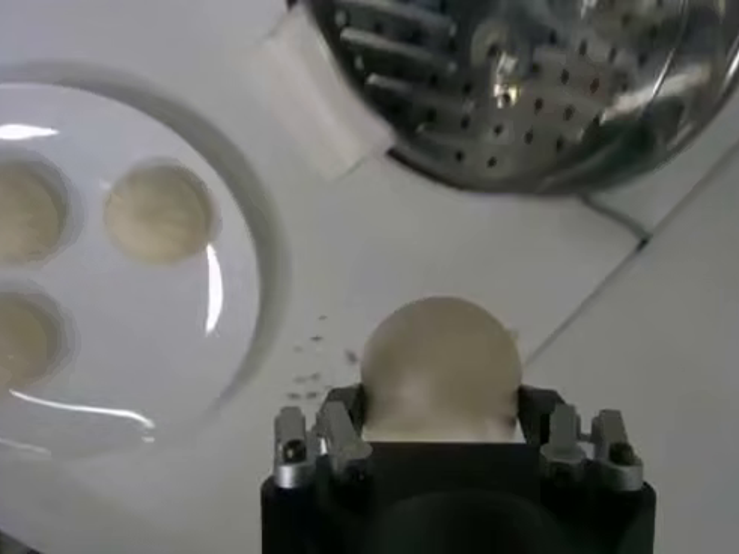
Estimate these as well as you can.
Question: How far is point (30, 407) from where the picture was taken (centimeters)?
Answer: Around 49.3 cm.

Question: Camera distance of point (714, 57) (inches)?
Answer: Close to 11.4 in.

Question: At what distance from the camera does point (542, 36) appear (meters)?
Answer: It's about 0.335 m away.

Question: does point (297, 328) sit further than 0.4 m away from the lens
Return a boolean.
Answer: true

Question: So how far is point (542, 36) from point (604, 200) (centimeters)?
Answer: About 25.1 cm.

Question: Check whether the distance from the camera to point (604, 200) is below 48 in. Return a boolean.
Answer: true

